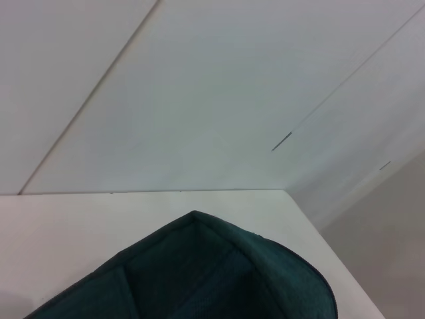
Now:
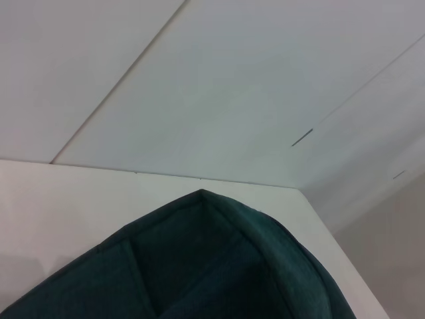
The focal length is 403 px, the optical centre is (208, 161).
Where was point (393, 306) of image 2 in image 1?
[386, 295]
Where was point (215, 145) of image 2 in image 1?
[193, 157]
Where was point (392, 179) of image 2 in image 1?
[377, 170]
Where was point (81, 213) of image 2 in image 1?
[54, 244]
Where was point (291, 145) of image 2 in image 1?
[272, 150]
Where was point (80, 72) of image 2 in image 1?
[39, 103]
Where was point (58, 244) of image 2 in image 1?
[31, 280]
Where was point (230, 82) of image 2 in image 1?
[201, 96]
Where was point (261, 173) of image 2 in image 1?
[243, 179]
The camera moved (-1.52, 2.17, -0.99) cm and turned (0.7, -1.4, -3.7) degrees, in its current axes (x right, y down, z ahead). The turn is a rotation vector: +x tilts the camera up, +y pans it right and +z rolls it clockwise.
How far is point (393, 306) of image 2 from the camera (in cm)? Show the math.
Same point in image 1: (386, 295)
Lens distortion: small
Corrected for the turn = (386, 295) rotated by (-0.7, 1.4, 3.7) degrees = (389, 314)
Shift in y = 314 - 306 = 8 px, too small to triangulate
Depth by eye ≈ 136.5 cm
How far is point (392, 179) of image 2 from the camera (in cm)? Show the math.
Same point in image 1: (377, 170)
Lens distortion: small
Corrected for the turn = (377, 170) rotated by (-0.7, 1.4, 3.7) degrees = (388, 186)
Shift in y = 186 - 179 = 7 px, too small to triangulate
Depth by eye ≈ 119.6 cm
